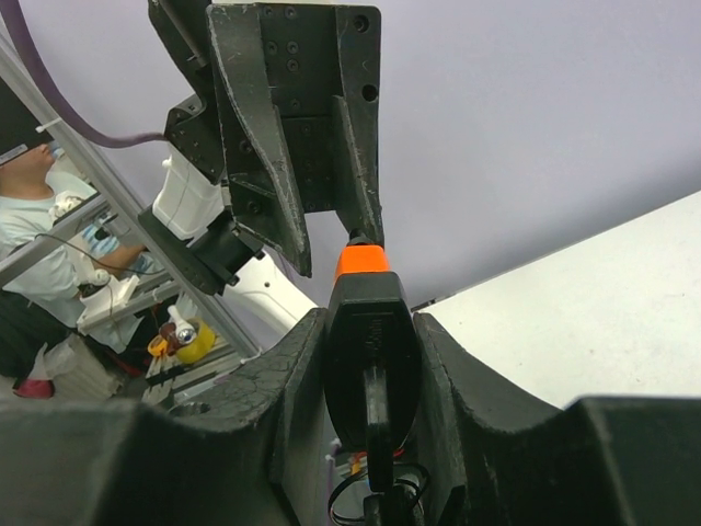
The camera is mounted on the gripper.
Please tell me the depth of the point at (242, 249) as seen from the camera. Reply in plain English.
Looks like 57.7cm.
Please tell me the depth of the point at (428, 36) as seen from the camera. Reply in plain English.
Somewhere near 65.5cm.
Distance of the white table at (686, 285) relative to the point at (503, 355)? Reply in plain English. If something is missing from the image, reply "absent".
27.7cm or so.
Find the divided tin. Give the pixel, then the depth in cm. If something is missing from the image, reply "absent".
absent
